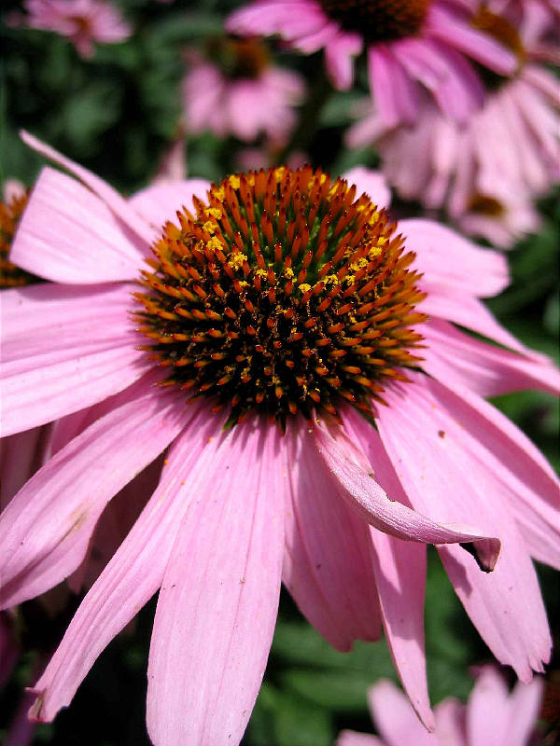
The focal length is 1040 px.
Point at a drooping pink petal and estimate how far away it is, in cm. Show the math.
Pixel: (130, 568)
Edge pixels: (43, 719), (214, 420)
Apparent size = sqrt((214 - 43)^2 + (719 - 420)^2) = 344 px
Real size ≈ 3.9 cm
Depth = focal length * real size / apparent size = 1040 * 3.9 / 344 = 11.8 cm
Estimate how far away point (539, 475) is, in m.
0.134
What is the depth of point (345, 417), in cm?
13.5
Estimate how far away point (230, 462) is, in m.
0.128
